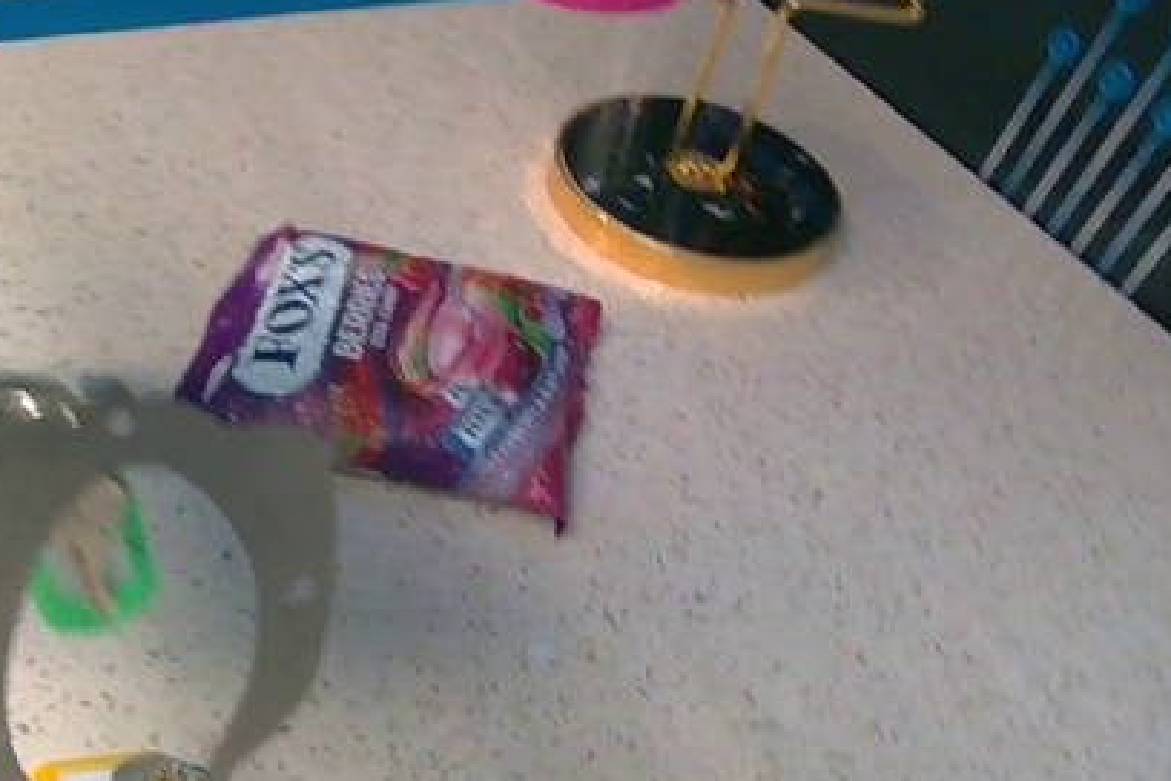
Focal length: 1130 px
the sweet packet maximum length: 0.161 meters
depth at the sweet packet: 0.447 meters
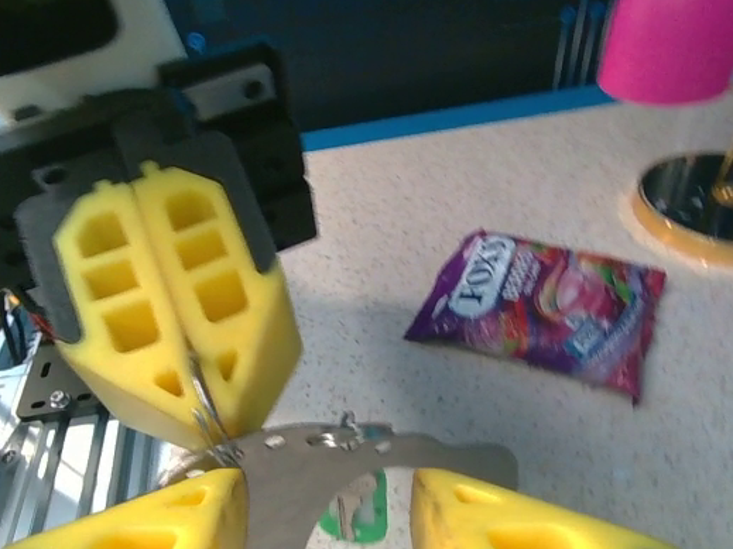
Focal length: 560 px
the purple candy bag maximum length: 0.161 meters
depth at the purple candy bag: 0.397 meters
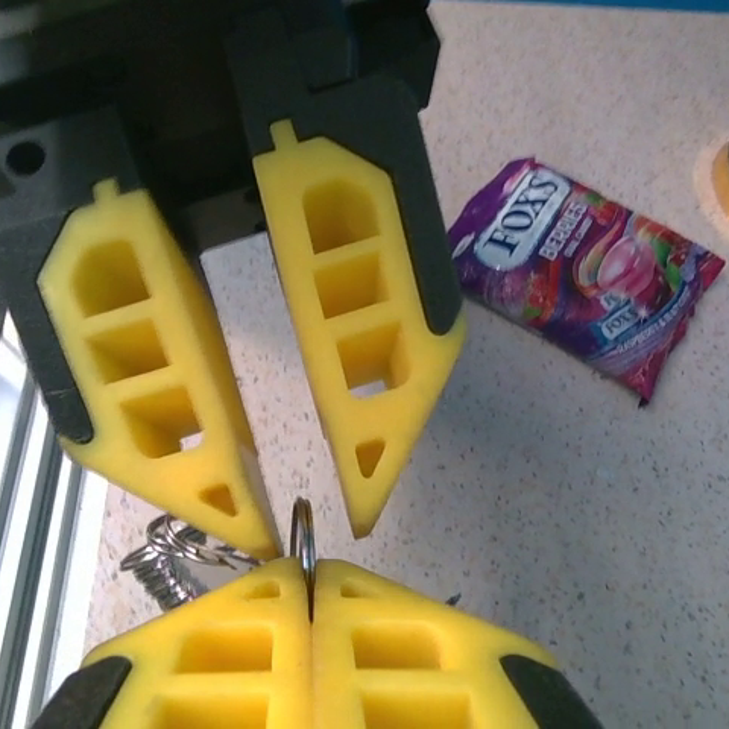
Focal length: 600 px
the purple candy packet maximum length: 0.162 meters
depth at the purple candy packet: 0.370 meters
